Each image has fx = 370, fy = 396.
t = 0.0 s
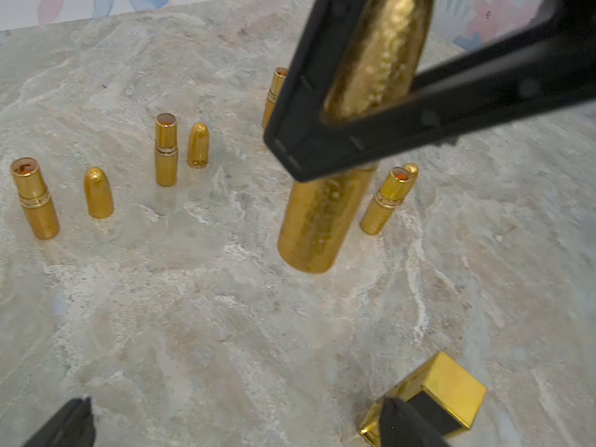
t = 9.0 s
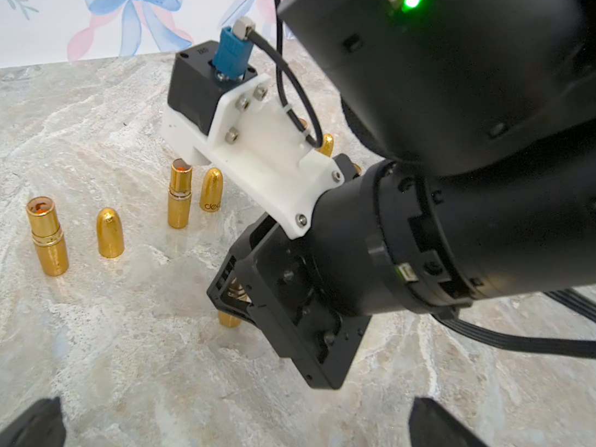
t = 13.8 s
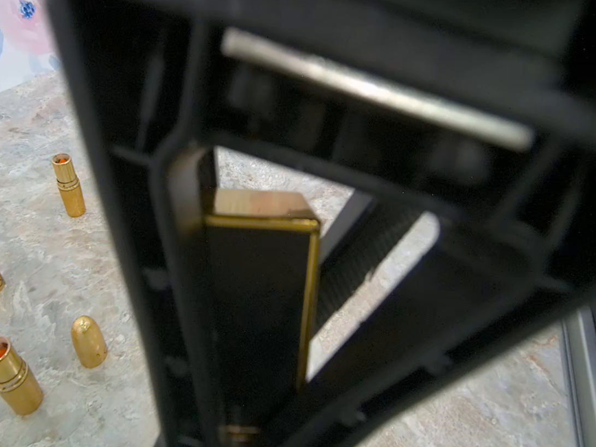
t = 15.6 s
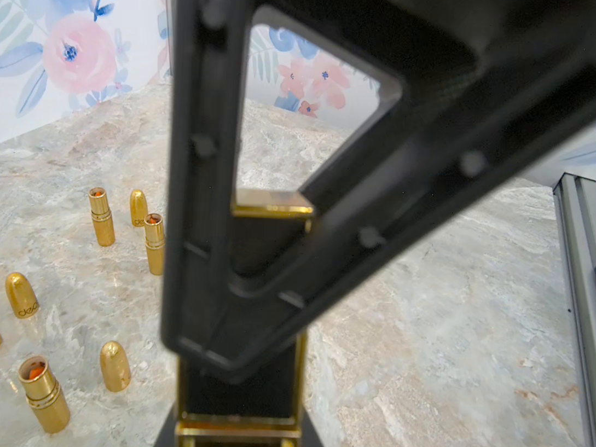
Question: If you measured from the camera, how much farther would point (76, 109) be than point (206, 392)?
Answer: 53 cm

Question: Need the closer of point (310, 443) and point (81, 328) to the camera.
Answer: point (310, 443)

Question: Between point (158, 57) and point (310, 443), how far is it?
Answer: 80 cm

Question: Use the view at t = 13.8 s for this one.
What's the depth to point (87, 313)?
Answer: 27 cm

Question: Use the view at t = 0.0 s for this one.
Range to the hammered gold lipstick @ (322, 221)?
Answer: 10 cm

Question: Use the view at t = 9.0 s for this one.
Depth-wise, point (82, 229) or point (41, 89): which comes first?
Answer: point (82, 229)

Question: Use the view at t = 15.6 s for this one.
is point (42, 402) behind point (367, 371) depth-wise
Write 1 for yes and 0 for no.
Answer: 0

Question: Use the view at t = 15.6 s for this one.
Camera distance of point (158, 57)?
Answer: 73 cm

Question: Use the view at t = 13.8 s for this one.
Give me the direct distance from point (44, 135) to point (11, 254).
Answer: 19 cm

